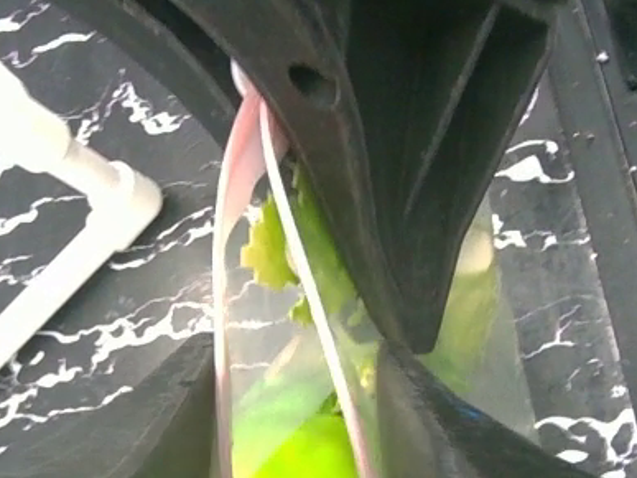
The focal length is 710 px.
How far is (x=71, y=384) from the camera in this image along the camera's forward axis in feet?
1.60

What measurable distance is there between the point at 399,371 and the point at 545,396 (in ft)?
0.98

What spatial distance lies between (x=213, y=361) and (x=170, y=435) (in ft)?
0.12

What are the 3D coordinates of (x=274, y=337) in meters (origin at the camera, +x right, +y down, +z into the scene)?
(-0.009, 0.020, 0.147)

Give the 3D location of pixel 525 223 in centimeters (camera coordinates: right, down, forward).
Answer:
(12.0, -0.9, 41.6)

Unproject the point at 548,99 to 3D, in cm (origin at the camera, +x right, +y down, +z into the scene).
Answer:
(13.8, -8.3, 43.2)

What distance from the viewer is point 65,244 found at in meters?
0.52

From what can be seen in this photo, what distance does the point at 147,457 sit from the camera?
82 millimetres

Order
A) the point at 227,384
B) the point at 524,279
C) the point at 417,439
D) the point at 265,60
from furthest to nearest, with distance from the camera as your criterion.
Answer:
the point at 524,279
the point at 227,384
the point at 265,60
the point at 417,439

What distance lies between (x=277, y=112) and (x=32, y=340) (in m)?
0.44

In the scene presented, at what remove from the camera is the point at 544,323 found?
1.308 feet

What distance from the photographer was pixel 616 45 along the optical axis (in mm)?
426

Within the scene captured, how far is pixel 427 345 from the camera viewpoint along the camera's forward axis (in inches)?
6.38

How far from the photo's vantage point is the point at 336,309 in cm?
14.5

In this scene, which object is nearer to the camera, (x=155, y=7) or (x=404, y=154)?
(x=155, y=7)

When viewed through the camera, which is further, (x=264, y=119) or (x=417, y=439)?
(x=264, y=119)

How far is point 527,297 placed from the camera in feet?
1.33

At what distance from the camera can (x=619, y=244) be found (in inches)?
15.70

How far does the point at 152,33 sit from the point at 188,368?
5.7cm

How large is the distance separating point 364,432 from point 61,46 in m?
0.52

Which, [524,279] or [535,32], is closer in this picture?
[535,32]

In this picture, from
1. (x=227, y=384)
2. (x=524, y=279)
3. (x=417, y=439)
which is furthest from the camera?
(x=524, y=279)

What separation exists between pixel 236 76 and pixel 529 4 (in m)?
0.06
